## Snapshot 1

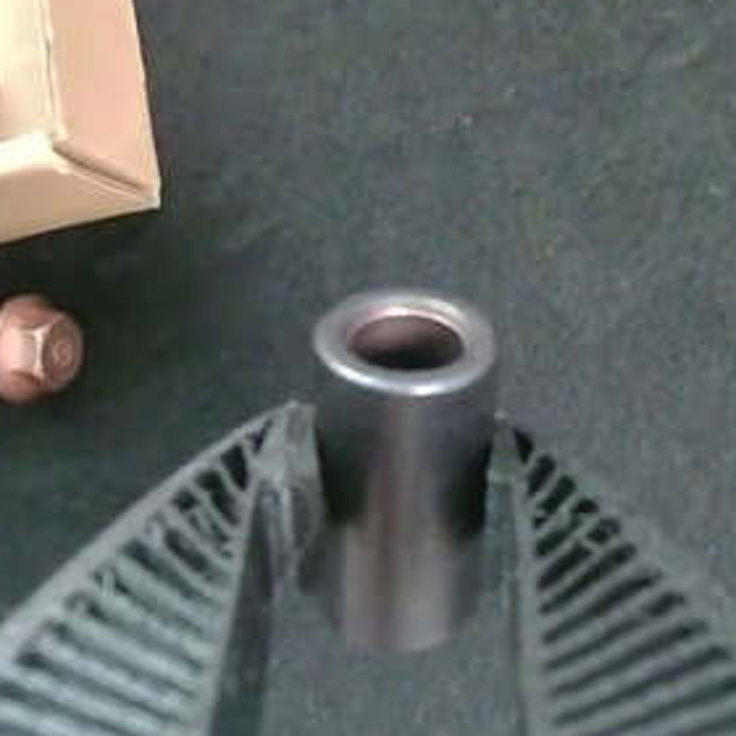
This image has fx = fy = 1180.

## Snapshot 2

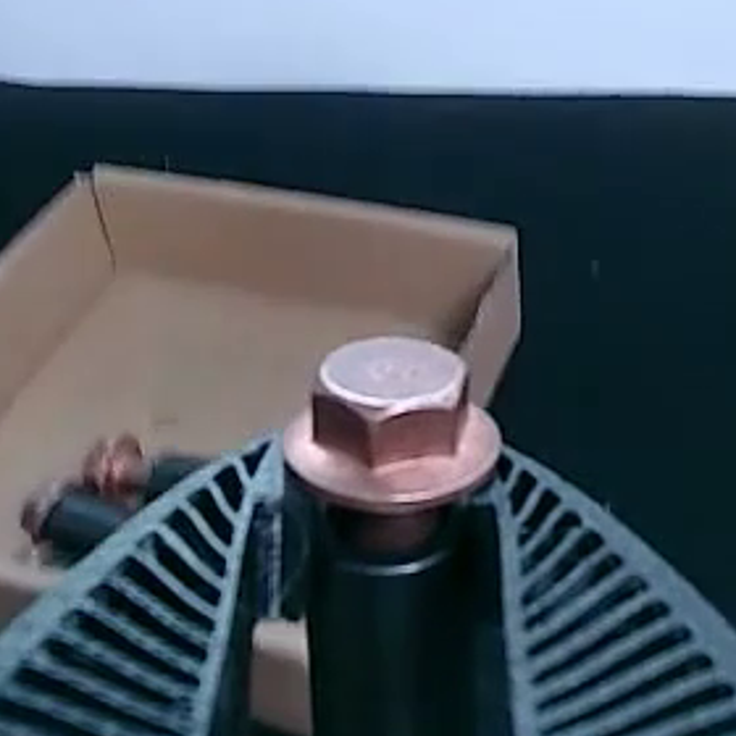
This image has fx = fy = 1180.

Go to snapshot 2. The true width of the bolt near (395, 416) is 0.6 inches.
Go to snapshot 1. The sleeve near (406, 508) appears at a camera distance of 5.0 inches.
